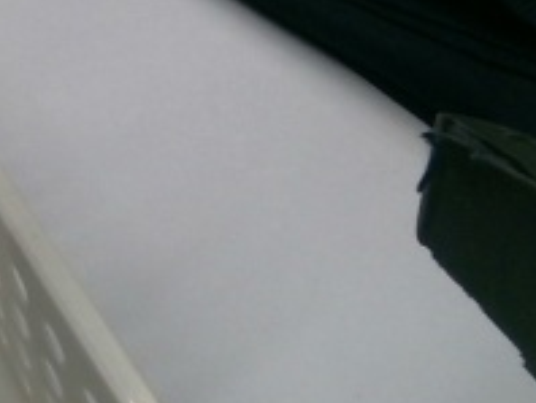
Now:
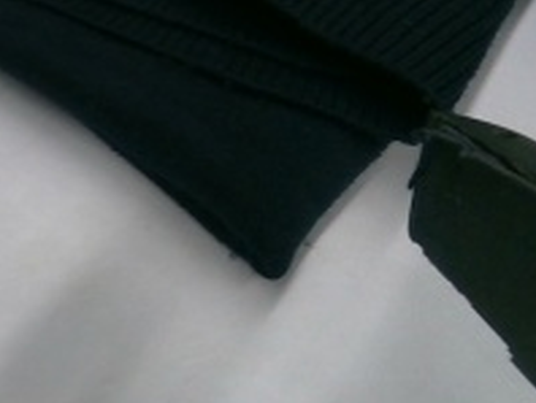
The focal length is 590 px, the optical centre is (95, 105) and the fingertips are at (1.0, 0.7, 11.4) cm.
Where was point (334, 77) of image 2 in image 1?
out of view
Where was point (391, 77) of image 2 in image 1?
out of view
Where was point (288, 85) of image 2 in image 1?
[522, 69]
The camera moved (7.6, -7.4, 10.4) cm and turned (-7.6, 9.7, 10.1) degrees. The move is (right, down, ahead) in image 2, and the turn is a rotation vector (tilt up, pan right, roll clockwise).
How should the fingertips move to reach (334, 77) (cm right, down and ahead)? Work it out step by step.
In image 1: out of view, so can't triangulate
Depth by eye ≈ 17.4 cm
Right of the camera = (x - centre x) * depth / focal length = (334 - 95) * 17.4 / 590 = 7.0 cm
Down from the camera = (y - centre y) * depth / focal length = (77 - 105) * 17.4 / 590 = -0.8 cm
From the fingertips = (right, down, depth) - fingertips = (7.0, -0.8, 17.4) - (1.0, 0.7, 11.4) = (6.0, -1.5, 6.0) cm
Between the fingers? no
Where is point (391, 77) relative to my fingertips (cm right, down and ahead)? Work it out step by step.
In image 1: out of view, so can't triangulate
Depth by eye ≈ 16.3 cm
Right of the camera = (x - centre x) * depth / focal length = (391 - 95) * 16.3 / 590 = 8.2 cm
Down from the camera = (y - centre y) * depth / focal length = (77 - 105) * 16.3 / 590 = -0.8 cm
From the fingertips = (right, down, depth) - fingertips = (8.2, -0.8, 16.3) - (1.0, 0.7, 11.4) = (7.2, -1.5, 4.9) cm
Between the fingers? no
